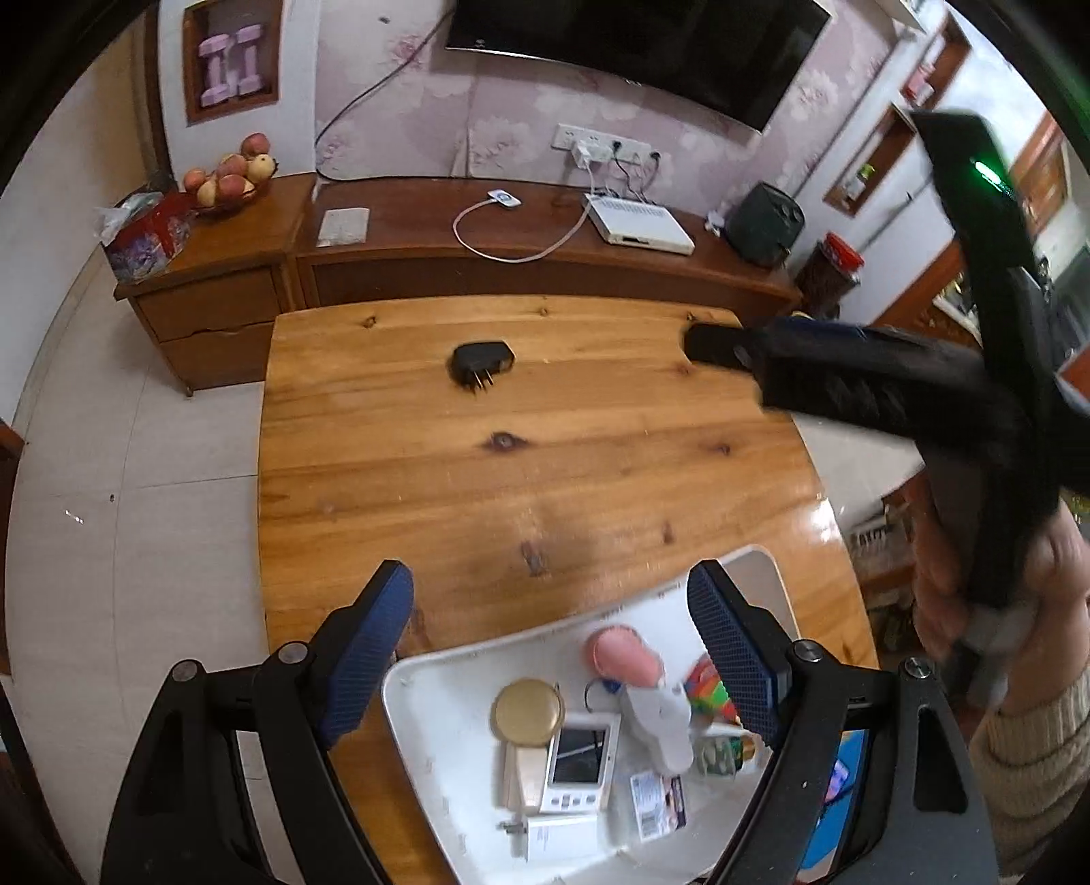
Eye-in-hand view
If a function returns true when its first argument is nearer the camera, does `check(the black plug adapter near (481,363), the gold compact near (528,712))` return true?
no

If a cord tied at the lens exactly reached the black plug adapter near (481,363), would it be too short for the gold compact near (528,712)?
no

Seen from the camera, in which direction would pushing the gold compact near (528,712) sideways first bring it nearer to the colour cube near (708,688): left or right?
right

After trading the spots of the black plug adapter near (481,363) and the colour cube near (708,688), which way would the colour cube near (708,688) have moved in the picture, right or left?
left

